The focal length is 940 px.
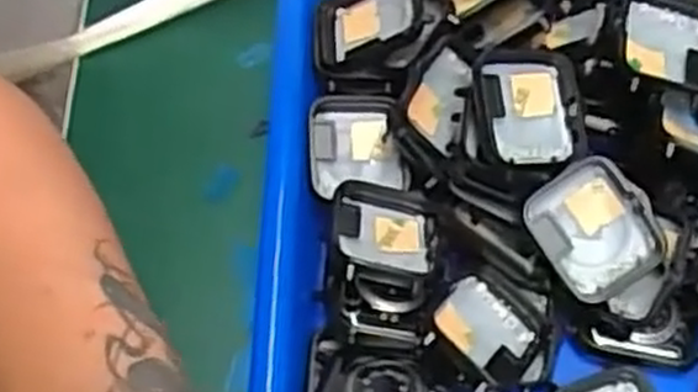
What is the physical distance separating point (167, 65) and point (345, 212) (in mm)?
120

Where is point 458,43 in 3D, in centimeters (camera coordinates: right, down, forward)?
(4.0, -5.6, 34.4)

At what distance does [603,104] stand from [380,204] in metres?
0.090

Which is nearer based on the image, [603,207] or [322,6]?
[603,207]

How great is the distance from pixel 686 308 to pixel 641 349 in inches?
0.82

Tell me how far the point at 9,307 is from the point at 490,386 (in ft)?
0.472

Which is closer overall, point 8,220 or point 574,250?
point 8,220

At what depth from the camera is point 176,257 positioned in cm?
35.9

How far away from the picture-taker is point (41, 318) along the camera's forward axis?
0.256 meters

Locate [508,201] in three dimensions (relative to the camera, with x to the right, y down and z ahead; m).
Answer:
(0.055, 0.002, 0.323)

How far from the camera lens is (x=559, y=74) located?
0.330 m

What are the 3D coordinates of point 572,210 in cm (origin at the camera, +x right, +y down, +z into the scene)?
(7.6, 0.5, 31.7)

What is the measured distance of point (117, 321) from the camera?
0.819ft

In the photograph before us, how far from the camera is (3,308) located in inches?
10.52

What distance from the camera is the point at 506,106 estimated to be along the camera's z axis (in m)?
0.329

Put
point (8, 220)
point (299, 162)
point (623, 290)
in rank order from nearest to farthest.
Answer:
point (8, 220)
point (623, 290)
point (299, 162)

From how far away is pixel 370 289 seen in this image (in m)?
0.308

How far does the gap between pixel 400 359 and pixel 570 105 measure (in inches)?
4.25

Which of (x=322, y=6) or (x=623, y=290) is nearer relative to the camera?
(x=623, y=290)

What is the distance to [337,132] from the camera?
1.167ft

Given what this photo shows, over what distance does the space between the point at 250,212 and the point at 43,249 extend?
0.310 ft

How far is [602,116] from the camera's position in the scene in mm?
344

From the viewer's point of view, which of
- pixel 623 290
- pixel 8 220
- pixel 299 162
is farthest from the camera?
pixel 299 162
